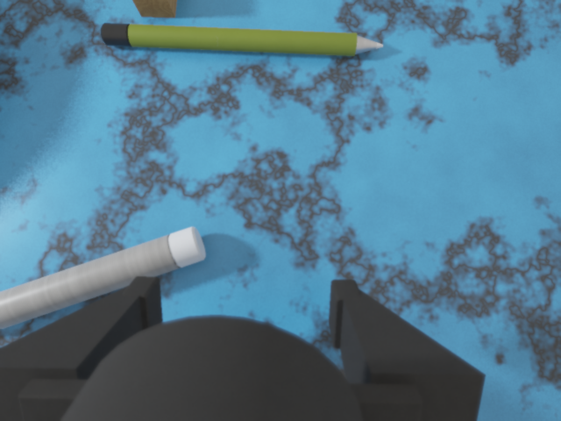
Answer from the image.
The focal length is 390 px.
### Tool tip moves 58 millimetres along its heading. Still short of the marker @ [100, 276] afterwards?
No.

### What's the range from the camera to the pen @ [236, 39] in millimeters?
198 millimetres.

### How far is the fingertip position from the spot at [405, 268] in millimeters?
83 millimetres.

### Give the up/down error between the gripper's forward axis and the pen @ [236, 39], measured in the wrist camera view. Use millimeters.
Up: 101 millimetres.

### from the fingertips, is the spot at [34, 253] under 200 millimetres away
Yes.

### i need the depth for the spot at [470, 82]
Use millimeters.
204 millimetres.

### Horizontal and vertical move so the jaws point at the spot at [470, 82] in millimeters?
Right: 111 millimetres, then up: 81 millimetres.

